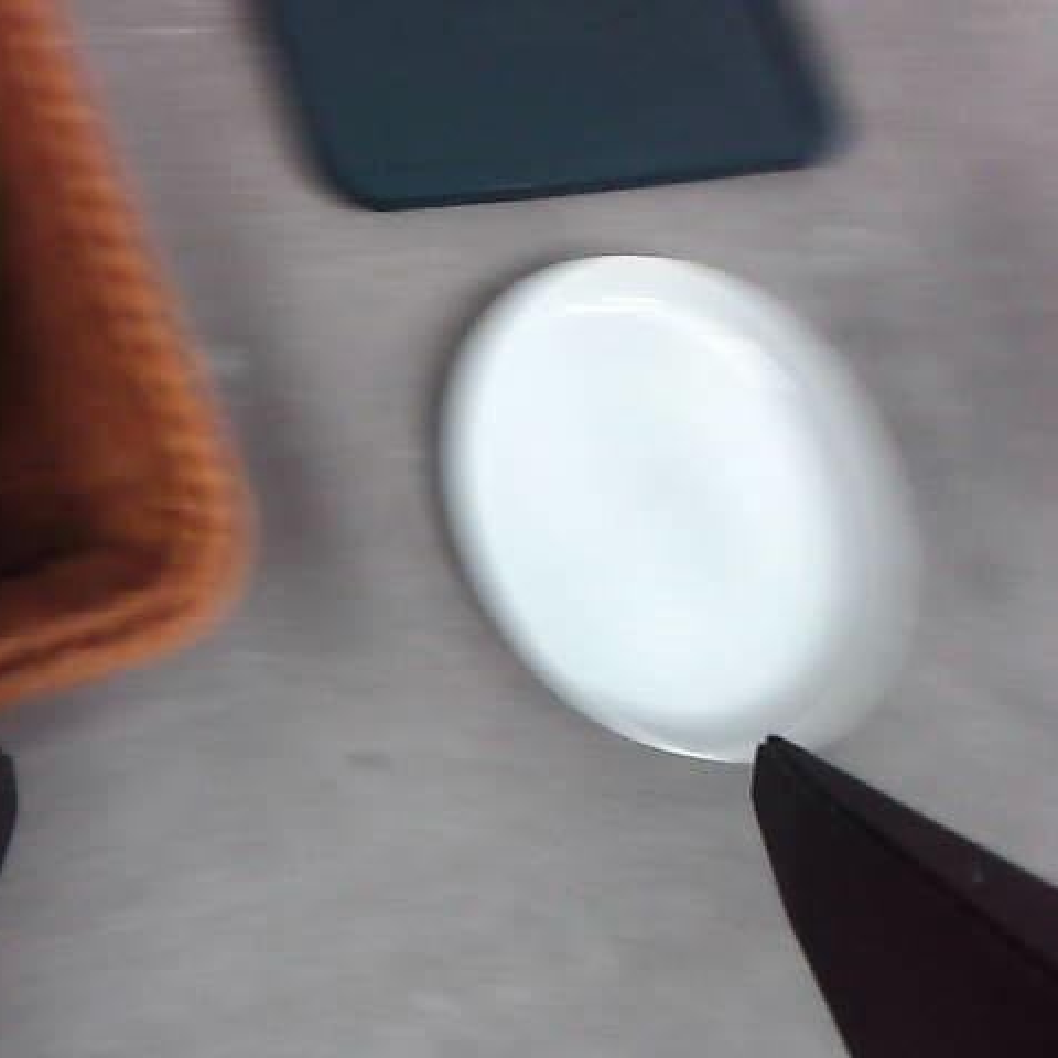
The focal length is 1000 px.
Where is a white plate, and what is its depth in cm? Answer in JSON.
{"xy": [677, 508], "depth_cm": 37.9}
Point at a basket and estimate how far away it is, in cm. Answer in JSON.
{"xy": [100, 552], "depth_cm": 27.4}
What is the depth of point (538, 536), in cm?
35.4
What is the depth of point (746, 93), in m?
0.445
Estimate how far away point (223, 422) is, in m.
0.326
